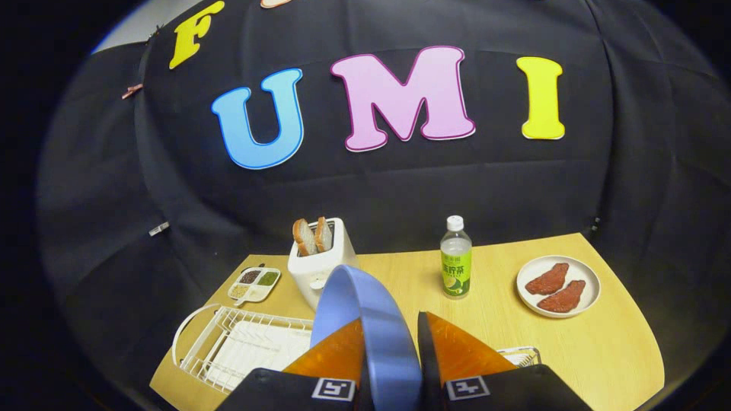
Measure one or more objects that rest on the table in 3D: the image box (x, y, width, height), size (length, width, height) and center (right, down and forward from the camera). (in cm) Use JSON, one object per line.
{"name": "green labeled plastic bottle", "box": [440, 215, 32, 83], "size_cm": [5.7, 3.6, 21.3], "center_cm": [17.3, 13.3, 44.7]}

